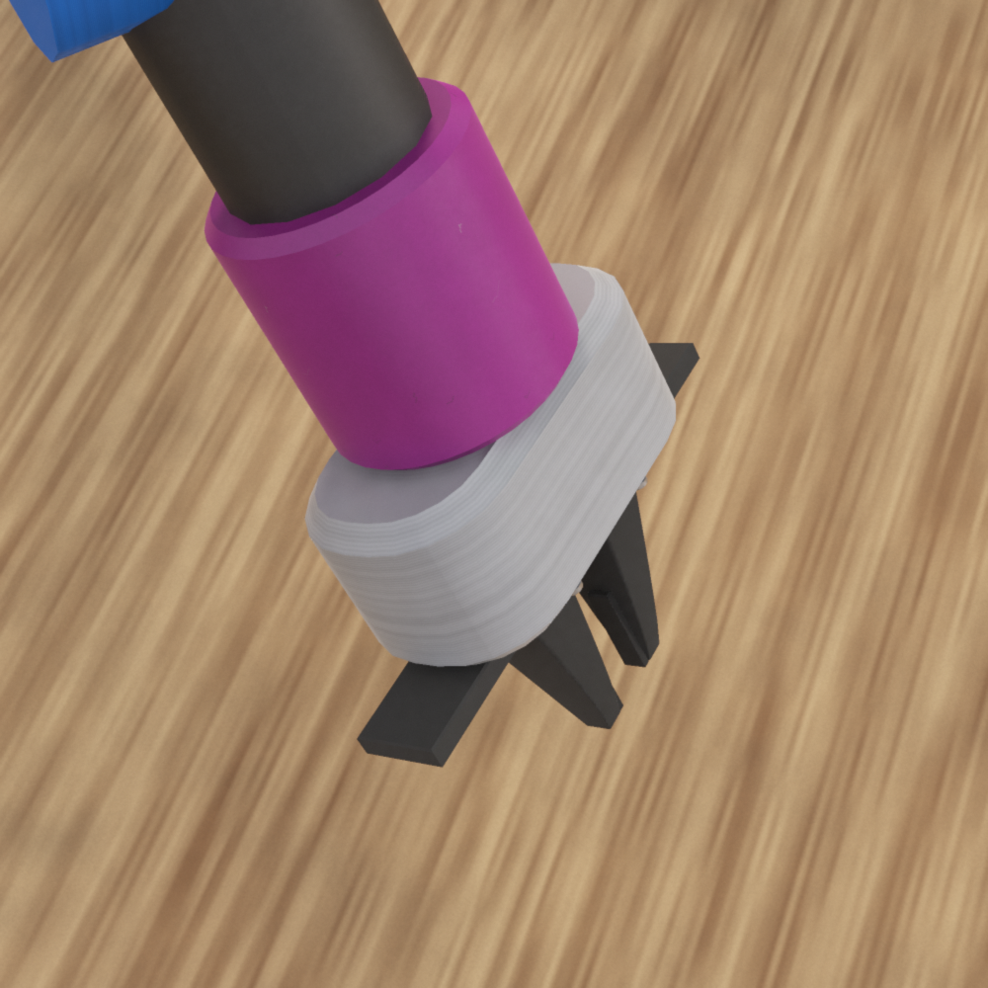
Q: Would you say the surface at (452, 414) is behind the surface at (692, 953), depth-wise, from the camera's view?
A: No
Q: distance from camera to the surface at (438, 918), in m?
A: About 0.513 metres
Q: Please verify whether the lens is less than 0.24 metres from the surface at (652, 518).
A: No
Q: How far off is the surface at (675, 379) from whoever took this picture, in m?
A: About 0.450 metres
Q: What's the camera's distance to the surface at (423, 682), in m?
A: About 0.401 metres
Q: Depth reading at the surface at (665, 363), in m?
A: About 0.453 metres
